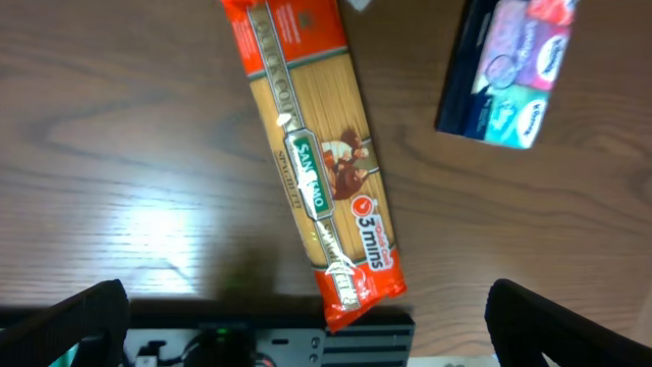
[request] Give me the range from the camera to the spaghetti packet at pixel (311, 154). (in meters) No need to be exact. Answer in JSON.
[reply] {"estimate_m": 0.27}
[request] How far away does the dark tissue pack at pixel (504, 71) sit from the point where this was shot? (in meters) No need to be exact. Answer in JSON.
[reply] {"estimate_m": 0.27}
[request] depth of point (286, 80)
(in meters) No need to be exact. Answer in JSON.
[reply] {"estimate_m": 0.26}
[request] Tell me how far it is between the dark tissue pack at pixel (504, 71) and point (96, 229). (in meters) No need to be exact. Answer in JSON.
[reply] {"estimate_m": 0.37}
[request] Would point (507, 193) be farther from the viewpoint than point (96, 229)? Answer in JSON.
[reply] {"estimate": true}
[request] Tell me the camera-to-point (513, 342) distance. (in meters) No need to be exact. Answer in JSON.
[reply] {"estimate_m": 0.08}
